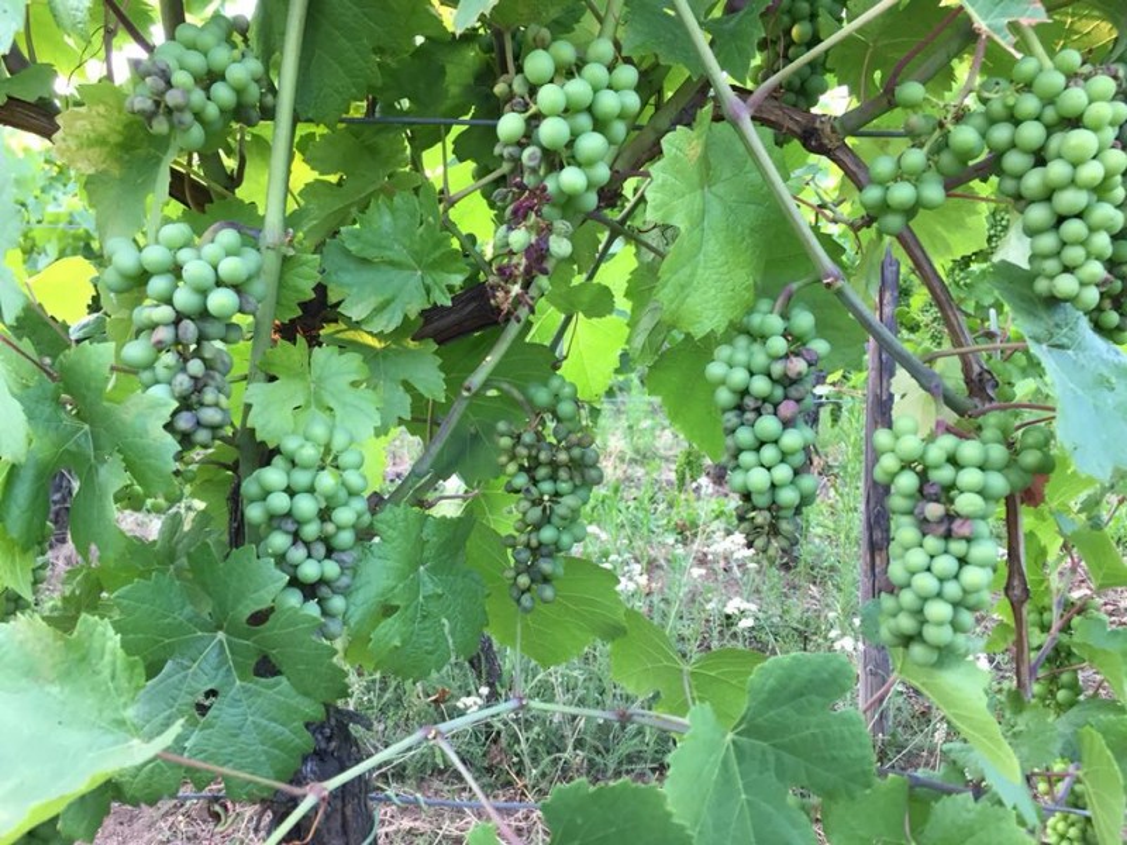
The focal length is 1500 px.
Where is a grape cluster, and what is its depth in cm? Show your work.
Position in the image: (769, 421)
Edges: (767, 300), (769, 554)
Span in pixels = √((769 − 767)² + (554 − 300)²) = 254 px
Real span ≈ 15.3 cm
Depth = focal length × real span / span in pixels = 1500 × 15.3 / 254 = 90.4 cm
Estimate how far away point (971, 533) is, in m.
0.845
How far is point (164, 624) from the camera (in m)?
0.927
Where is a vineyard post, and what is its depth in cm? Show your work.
Position in the image: (875, 503)
Edges: (871, 731), (888, 249)
Span in pixels = √((888 − 871)² + (731 − 249)²) = 482 px
Real span ≈ 54.7 cm
Depth = focal length × real span / span in pixels = 1500 × 54.7 / 482 = 170.2 cm
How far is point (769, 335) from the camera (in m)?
0.911
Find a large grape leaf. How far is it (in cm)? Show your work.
Position in the image: (226, 671)
Edges: (195, 561), (259, 795)
Span in pixels = √((259 − 195)² + (795 − 561)²) = 243 px
Real span ≈ 15.2 cm
Depth = focal length × real span / span in pixels = 1500 × 15.2 / 243 = 93.8 cm
